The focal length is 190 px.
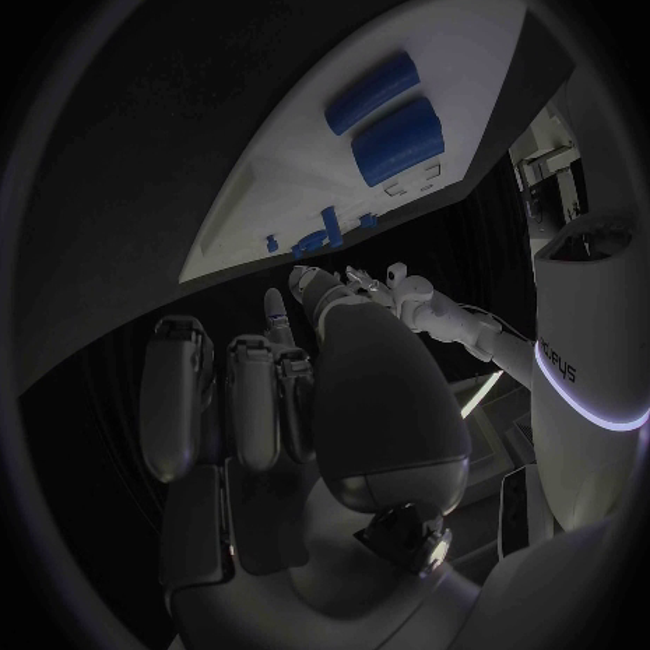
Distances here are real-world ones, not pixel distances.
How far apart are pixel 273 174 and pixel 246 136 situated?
27mm

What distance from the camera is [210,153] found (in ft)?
0.266

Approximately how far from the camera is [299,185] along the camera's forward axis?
0.424 ft

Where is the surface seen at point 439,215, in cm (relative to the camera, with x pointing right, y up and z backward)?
(81.7, 61.7, -111.3)

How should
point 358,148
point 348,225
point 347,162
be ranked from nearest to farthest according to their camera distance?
point 358,148 < point 347,162 < point 348,225

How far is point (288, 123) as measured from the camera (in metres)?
0.080

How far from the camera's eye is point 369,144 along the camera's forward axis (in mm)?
99

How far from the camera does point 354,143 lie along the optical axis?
10.6 cm

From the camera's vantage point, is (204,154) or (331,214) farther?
(331,214)

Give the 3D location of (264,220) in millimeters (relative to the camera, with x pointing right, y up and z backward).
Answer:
(-55, 77, -158)

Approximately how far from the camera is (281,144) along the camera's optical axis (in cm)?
9.3

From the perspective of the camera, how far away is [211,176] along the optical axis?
100mm

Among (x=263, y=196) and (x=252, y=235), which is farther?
(x=252, y=235)

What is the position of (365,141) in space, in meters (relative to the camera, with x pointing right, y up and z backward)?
(0.027, 0.096, -0.100)

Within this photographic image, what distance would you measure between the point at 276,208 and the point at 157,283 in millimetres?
193

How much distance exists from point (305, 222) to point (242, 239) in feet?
0.281

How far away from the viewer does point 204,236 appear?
0.151 m

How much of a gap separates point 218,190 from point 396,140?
0.427 feet

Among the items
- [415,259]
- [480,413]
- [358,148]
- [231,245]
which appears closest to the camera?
[358,148]

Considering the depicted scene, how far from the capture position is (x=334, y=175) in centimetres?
15.5

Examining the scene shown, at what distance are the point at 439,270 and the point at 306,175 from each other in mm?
1304

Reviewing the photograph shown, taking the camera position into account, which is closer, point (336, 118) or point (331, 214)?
point (336, 118)

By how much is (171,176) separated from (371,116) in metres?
0.130
